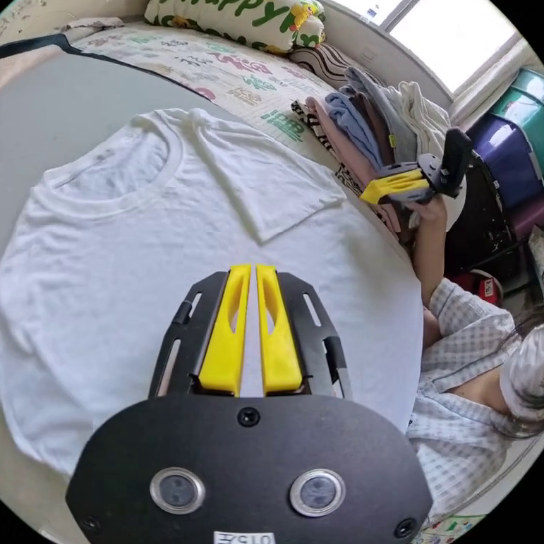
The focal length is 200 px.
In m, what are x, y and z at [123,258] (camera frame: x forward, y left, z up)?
(0.166, 0.151, 0.012)

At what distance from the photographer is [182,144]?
9.33 inches

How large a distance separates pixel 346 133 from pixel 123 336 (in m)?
0.570

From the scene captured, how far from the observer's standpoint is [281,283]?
0.349 feet

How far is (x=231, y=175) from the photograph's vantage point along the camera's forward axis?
25.3 cm

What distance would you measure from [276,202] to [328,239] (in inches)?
3.79

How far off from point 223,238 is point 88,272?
0.154 meters

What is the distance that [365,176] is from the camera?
407mm

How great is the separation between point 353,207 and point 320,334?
0.349m

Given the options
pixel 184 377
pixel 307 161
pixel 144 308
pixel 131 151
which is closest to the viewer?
pixel 184 377

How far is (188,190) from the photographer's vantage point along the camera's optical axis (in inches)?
8.66

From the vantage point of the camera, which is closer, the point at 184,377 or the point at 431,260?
the point at 184,377

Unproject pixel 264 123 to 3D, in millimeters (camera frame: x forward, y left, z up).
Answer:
(357, 9, 321)

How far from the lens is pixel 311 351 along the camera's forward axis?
0.073 m

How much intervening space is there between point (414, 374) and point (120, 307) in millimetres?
479

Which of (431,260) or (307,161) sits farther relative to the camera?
(431,260)

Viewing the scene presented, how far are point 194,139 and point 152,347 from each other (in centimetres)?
28.6

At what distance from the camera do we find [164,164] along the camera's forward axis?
0.706 feet

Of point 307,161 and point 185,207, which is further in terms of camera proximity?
point 307,161

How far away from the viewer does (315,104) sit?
1.236 feet

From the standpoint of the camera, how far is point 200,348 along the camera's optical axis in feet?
0.230

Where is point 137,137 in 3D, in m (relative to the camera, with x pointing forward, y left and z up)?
(0.208, 0.198, 0.201)

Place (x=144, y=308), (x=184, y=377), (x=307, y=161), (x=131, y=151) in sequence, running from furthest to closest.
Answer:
(x=307, y=161)
(x=131, y=151)
(x=144, y=308)
(x=184, y=377)
